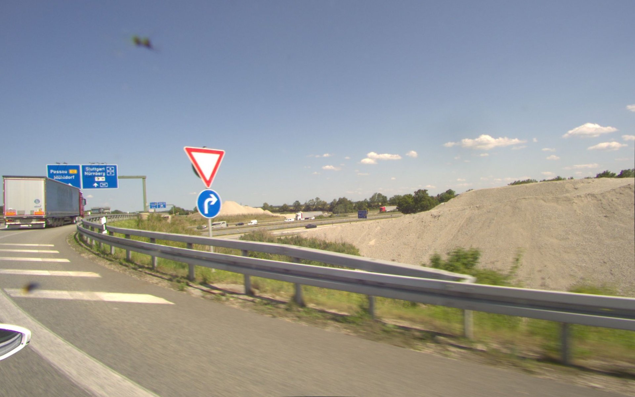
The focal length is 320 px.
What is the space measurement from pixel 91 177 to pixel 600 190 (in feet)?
235

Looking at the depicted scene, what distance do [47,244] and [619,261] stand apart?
3290 cm

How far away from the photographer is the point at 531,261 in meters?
24.3

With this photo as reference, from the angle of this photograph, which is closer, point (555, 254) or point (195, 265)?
point (195, 265)

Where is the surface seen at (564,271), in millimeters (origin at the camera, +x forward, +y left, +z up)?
(22483, -17068, -4454)

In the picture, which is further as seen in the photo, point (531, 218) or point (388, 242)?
point (388, 242)

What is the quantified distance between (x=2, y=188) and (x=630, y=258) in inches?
1751

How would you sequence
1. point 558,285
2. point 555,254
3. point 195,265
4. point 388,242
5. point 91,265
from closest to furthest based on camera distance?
point 195,265
point 91,265
point 558,285
point 555,254
point 388,242

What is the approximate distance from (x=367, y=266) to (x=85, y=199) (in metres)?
34.9

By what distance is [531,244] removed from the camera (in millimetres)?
25427

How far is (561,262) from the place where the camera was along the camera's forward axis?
23.2 meters

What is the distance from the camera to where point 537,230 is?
86.2 ft

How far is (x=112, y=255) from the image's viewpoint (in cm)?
1075

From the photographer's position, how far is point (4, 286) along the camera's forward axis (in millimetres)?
6498

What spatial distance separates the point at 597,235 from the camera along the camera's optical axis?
23882 mm

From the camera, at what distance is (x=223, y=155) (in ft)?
29.7

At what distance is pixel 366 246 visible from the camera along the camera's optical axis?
137ft

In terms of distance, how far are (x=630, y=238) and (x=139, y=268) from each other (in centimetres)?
3018

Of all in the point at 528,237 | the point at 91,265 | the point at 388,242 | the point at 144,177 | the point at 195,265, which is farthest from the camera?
the point at 144,177

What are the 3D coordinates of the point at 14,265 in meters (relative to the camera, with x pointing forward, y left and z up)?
(8.82, 8.25, -1.60)

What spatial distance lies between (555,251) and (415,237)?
14186 mm

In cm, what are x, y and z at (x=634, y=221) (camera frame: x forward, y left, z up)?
(2380, -2319, -120)

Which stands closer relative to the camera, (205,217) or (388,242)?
(205,217)
